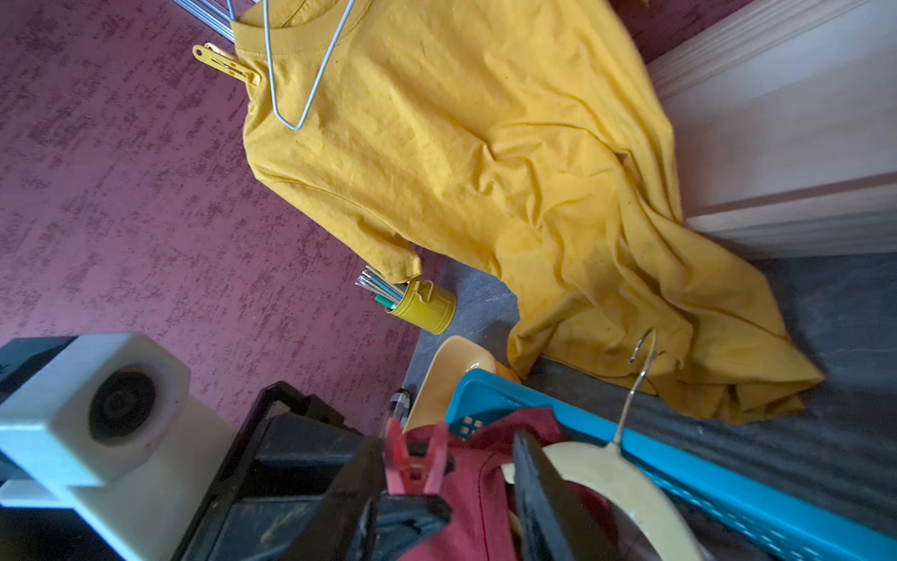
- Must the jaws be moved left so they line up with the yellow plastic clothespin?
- Yes
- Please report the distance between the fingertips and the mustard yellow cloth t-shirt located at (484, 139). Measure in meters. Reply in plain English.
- Straight-line range from the fingertips to the mustard yellow cloth t-shirt: 0.359 metres.
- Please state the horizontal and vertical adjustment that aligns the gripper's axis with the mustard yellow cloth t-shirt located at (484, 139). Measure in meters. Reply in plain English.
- To center the mustard yellow cloth t-shirt located at (484, 139) on the tool axis, the gripper moves 0.047 metres to the right and 0.054 metres up.
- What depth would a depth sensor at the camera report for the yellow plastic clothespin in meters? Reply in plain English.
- Relative to the camera, the yellow plastic clothespin sits at a depth of 0.302 metres.
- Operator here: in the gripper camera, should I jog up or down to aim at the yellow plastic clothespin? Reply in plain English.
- In the camera picture, the jaws need to travel toward the yellow plastic clothespin by going up.
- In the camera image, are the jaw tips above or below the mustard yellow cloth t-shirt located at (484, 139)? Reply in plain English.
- The jaw tips appear below the mustard yellow cloth t-shirt located at (484, 139) in the camera image.
